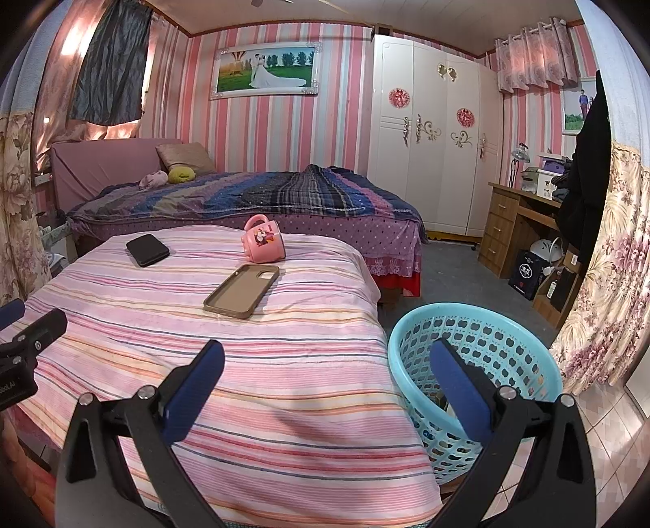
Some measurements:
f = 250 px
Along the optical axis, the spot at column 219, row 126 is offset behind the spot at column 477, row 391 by 2.50 meters.
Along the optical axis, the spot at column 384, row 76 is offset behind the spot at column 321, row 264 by 1.40 meters.
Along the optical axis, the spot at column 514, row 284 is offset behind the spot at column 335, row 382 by 1.33 meters.
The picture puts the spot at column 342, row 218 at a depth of 1.03 meters.
